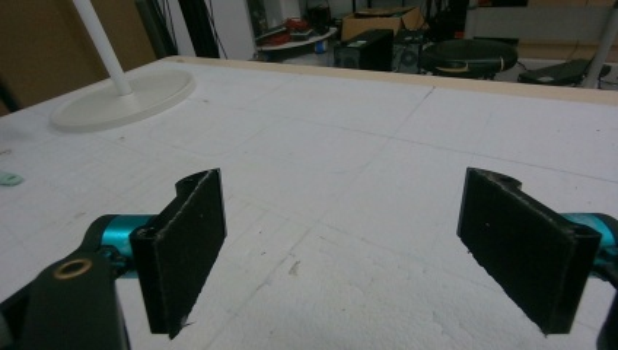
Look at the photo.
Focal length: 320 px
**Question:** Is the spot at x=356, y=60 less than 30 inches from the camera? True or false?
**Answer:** False

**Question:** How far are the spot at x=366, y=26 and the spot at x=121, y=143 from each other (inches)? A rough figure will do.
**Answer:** Approximately 93 inches.

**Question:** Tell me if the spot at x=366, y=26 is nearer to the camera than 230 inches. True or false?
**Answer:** True

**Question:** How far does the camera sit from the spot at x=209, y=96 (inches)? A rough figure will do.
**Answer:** Roughly 18 inches from the viewpoint.

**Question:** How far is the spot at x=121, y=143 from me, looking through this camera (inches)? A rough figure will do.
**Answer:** Approximately 15 inches.

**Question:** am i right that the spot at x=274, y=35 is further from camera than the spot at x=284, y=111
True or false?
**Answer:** True

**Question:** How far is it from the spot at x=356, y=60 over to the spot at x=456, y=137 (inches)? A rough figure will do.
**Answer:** About 57 inches.

